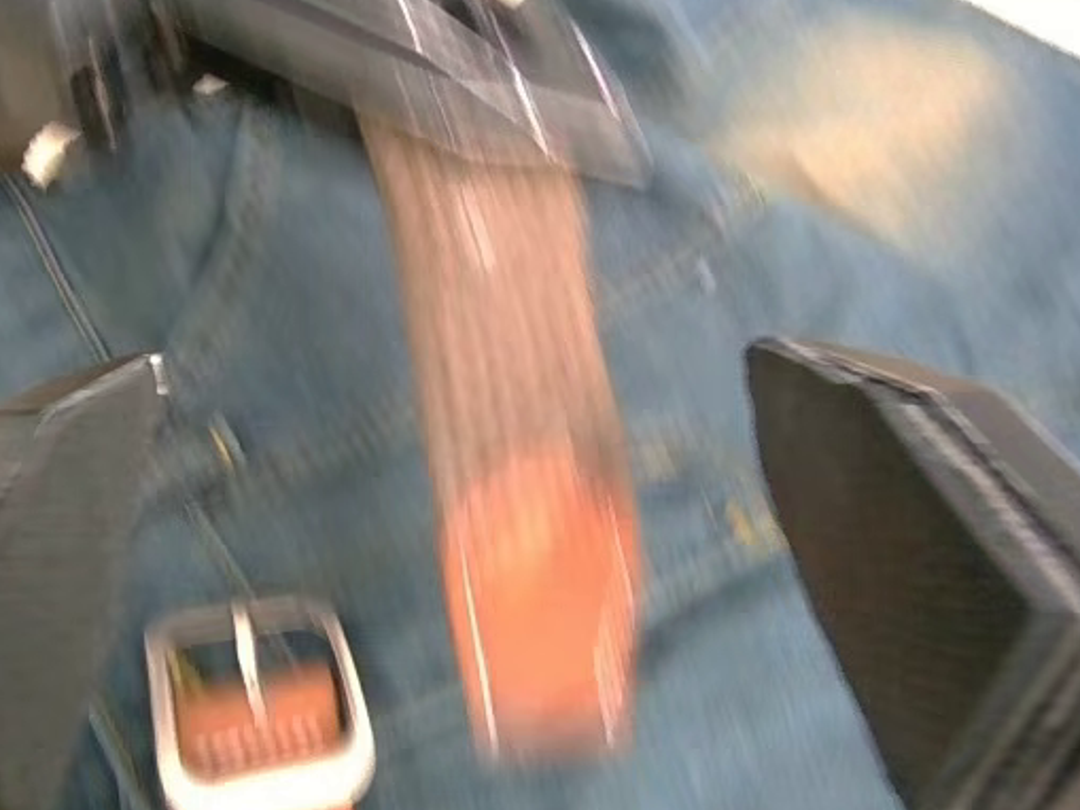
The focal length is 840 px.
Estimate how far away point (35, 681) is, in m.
0.067
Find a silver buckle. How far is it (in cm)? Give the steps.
Location: (327, 783)
Endpoints: (154, 720), (363, 698)
Apparent span = √((363 − 154)² + (720 − 698)²) = 210 px
Real span ≈ 4.3 cm
Distance from the camera = focal length × real span ÷ apparent span = 840 × 4.3 ÷ 210 = 17.2 cm
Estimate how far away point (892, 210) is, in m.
0.319
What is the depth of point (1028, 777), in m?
0.060
